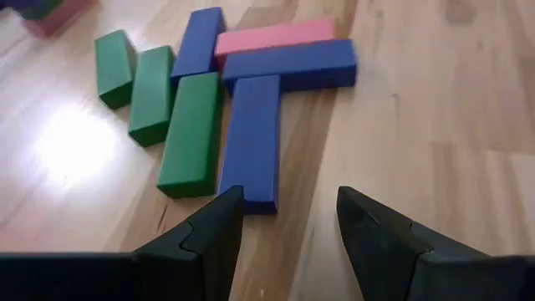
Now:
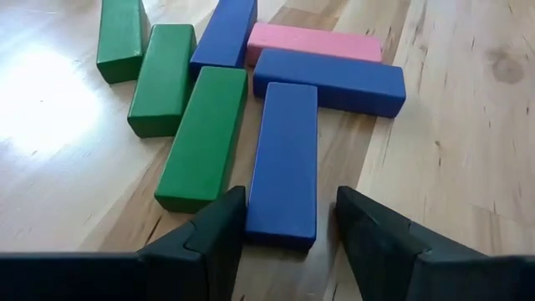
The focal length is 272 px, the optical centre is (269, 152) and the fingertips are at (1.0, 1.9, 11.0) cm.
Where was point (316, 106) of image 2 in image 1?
[278, 92]
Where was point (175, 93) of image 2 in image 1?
[162, 104]
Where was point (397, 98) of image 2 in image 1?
[349, 67]
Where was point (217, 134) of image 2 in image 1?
[199, 128]
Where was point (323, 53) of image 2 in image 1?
[283, 44]
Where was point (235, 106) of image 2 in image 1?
[211, 104]
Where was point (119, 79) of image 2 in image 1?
[120, 104]
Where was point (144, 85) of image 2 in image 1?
[137, 103]
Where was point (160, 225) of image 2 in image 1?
[167, 211]
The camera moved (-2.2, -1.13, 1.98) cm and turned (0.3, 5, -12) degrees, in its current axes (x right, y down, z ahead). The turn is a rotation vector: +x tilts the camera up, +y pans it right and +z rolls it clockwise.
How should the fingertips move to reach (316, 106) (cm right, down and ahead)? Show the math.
Same point in image 1: (278, 92)
Lens distortion: small
Corrected for the turn = (278, 92) rotated by (-0.3, -5, 12) degrees = (267, 94)
Disparity in x = 267 - 316 = -49 px
Pixels from centre = 267 - 269 = -2 px
Depth = (focal length * move right - pixels from centre * move ahead) / disparity = (272 * (-2.2) - (-2) * 1.98) / (-49) = (-598.4 - (-3.96)) / (-49) = -594.44 / (-49) = 12.1 cm
Right of the camera = (x - centre x) * depth / focal length = (316 - 269) * 12.1 / 272 = 2.1 cm
Down from the camera = (y - centre y) * depth / focal length = (106 - 152) * 12.1 / 272 = -2.0 cm
From the fingertips = (right, down, depth) - fingertips = (2.1, -2.0, 12.1) - (1.0, 1.9, 11.0) = (1.1, -3.9, 1.1) cm
Would the fingertips close on that exact spot? no
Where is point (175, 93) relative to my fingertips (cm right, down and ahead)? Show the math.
Same point in image 1: (162, 104)
Lens distortion: small
Corrected for the turn = (162, 104) rotated by (-0.3, -5, 12) degrees = (147, 79)
Disparity in x = 147 - 175 = -28 px
Pixels from centre = 147 - 269 = -122 px
Depth = (focal length * move right - pixels from centre * move ahead) / disparity = (272 * (-2.2) - (-122) * 1.98) / (-28) = (-598.4 - (-241.56)) / (-28) = -356.84 / (-28) = 12.7 cm
Right of the camera = (x - centre x) * depth / focal length = (175 - 269) * 12.7 / 272 = -4.4 cm
Down from the camera = (y - centre y) * depth / focal length = (93 - 152) * 12.7 / 272 = -2.8 cm
From the fingertips = (right, down, depth) - fingertips = (-4.4, -2.8, 12.7) - (1.0, 1.9, 11.0) = (-5.4, -4.7, 1.7) cm
Would the fingertips close on that exact spot? no
